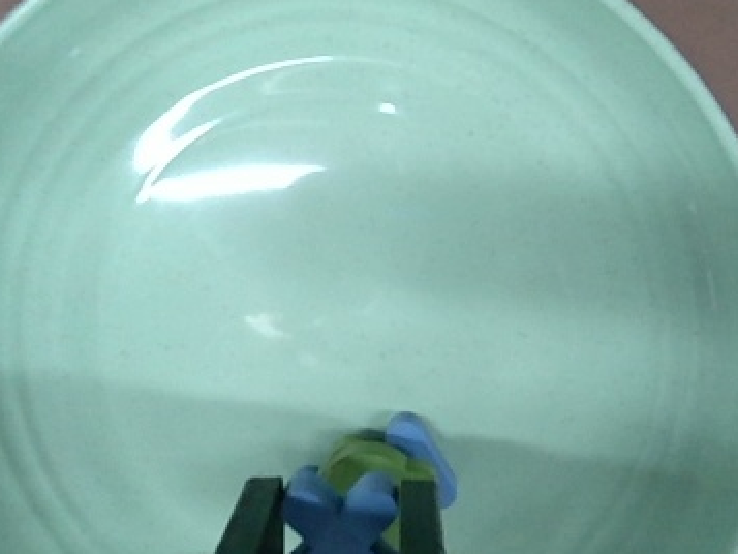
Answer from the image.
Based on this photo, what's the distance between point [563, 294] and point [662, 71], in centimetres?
5.7
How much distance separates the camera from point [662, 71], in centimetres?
16.2
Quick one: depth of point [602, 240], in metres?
0.188
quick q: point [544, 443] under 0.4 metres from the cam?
yes
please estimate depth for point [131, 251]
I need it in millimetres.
196
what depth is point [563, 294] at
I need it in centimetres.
19.1
